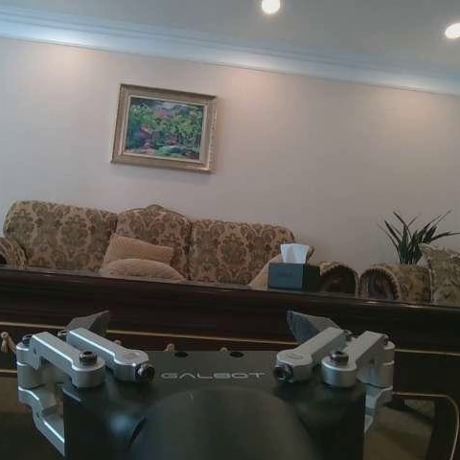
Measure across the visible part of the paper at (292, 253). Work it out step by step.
Real size ≈ 8.7 cm
Edge pixels: (281, 253), (307, 253)
Apparent size = 307 − 281 = 26 px
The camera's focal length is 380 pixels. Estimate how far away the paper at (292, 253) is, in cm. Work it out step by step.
Depth = focal length × real size ÷ apparent size = 380 × 8.7 ÷ 26 = 127.2 cm
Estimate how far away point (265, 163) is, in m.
3.085
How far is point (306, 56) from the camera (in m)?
3.210
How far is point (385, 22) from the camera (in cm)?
279.5
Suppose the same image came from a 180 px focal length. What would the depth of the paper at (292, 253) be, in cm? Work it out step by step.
Depth = focal length × real size ÷ apparent size = 180 × 8.7 ÷ 26 = 60.2 cm
